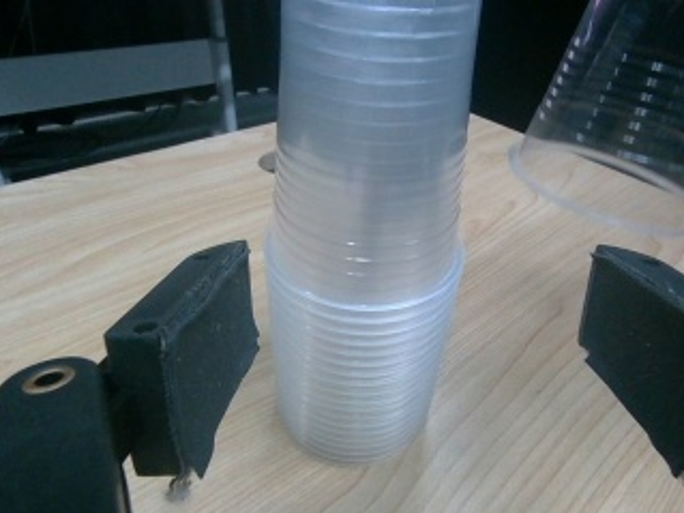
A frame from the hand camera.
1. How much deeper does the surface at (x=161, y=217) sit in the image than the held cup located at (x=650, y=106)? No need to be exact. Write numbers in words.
twenty-one centimetres
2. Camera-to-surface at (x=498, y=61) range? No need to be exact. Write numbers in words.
one hundred eleven centimetres
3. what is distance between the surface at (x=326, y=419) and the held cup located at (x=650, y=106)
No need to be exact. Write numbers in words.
fifteen centimetres
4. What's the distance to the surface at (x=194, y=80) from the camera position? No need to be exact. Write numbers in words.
one hundred sixty-four centimetres
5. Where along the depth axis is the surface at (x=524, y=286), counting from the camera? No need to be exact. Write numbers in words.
twenty-nine centimetres
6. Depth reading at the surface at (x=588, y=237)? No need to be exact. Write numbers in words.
thirty-four centimetres
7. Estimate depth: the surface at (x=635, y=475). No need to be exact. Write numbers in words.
nineteen centimetres
